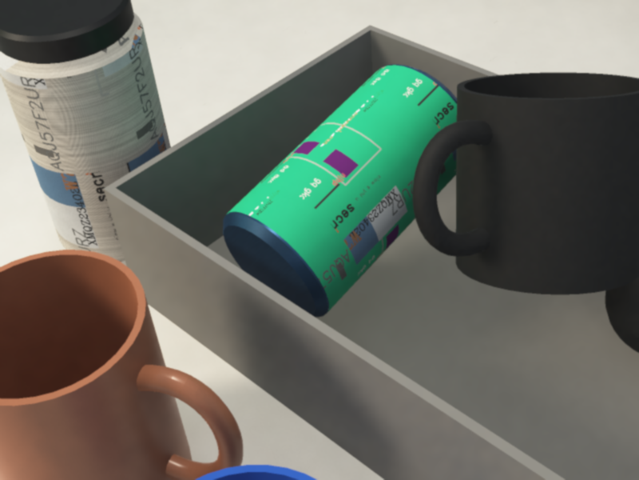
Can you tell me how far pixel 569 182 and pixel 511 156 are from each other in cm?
2.5

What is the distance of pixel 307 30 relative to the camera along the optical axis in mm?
706

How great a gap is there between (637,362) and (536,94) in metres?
0.14

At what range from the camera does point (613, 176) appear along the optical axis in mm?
367

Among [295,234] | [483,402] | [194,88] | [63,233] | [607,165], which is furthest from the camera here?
[194,88]

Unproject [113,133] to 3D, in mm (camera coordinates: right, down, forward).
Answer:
(-105, -54, 465)

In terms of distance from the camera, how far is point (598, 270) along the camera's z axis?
37.8cm

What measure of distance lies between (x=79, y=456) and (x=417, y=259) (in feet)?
0.74

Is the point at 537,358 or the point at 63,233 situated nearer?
the point at 537,358

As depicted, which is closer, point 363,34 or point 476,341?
point 476,341

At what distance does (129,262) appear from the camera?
0.48m

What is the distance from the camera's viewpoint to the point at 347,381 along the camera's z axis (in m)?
0.38

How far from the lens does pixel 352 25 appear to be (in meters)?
0.71

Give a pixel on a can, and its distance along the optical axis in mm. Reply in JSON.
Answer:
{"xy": [342, 190], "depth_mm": 413}

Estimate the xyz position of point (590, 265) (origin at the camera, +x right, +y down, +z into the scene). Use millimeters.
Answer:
(111, 10, 376)

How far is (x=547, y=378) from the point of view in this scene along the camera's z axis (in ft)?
1.43

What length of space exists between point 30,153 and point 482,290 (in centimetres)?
24.9

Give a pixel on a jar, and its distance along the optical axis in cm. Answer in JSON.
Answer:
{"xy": [81, 106], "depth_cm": 44.9}

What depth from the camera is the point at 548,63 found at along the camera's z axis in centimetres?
64.5
